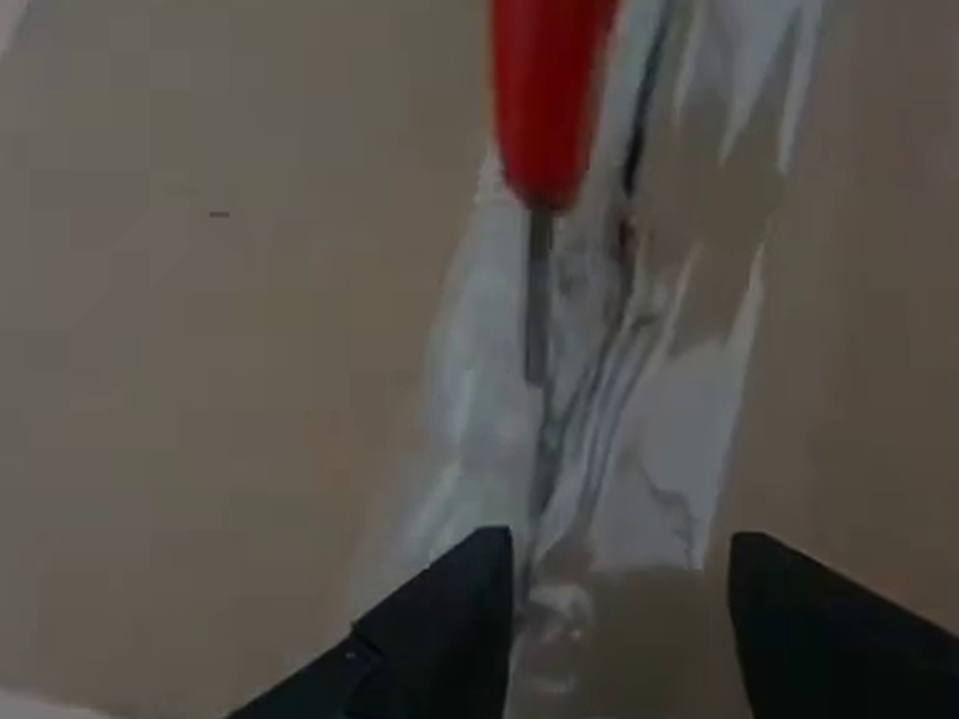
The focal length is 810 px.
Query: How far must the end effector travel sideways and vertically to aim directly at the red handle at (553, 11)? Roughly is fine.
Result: 10 mm to the left, 66 mm up
